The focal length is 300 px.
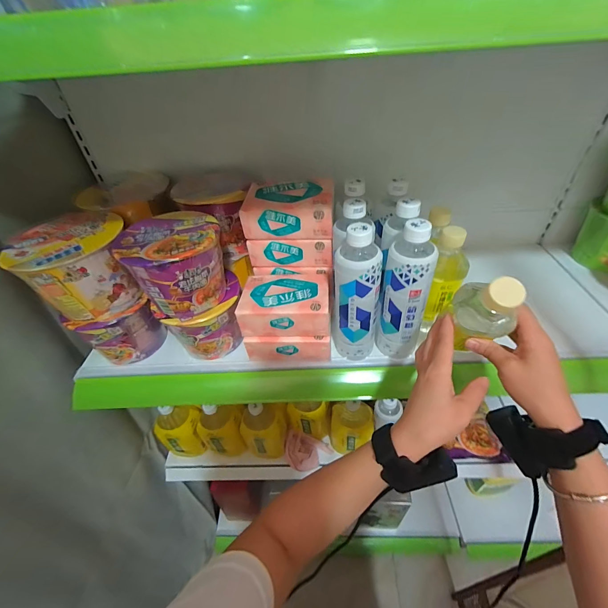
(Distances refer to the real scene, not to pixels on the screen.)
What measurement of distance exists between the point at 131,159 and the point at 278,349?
1.634ft

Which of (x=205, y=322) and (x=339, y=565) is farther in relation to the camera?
(x=339, y=565)

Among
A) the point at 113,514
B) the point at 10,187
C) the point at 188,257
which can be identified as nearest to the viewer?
the point at 188,257

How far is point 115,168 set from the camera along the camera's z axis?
59.8 cm

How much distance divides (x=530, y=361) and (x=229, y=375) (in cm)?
41.2

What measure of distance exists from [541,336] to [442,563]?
1264 millimetres

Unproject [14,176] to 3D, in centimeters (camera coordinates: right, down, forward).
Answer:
(-40.7, -17.9, 42.9)

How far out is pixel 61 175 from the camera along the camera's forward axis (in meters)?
0.511

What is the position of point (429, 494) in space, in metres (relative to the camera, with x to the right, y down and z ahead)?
(0.471, 0.715, 1.145)

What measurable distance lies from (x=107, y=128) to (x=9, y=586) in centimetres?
82.7

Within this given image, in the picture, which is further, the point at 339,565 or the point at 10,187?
the point at 339,565

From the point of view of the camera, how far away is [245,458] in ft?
2.462

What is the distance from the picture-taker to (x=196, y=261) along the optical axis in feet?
1.239

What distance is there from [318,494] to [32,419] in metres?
0.511

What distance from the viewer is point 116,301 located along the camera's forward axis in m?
0.438

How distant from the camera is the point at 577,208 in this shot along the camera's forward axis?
23.69 inches

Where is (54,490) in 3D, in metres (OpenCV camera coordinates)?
(-0.469, 0.350, 0.573)

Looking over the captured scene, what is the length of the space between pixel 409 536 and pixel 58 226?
1392 millimetres

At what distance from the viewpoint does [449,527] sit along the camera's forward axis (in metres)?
1.094

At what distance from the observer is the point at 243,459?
752 millimetres

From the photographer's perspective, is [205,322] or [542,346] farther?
[205,322]

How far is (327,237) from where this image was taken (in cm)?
44.6

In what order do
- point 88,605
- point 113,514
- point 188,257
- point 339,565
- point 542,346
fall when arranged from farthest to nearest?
point 339,565 > point 113,514 > point 88,605 > point 188,257 > point 542,346
